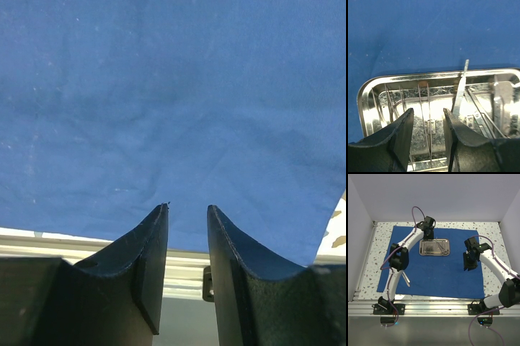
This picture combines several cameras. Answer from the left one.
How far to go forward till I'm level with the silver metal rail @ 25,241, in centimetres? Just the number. 8.1
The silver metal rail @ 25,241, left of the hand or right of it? left
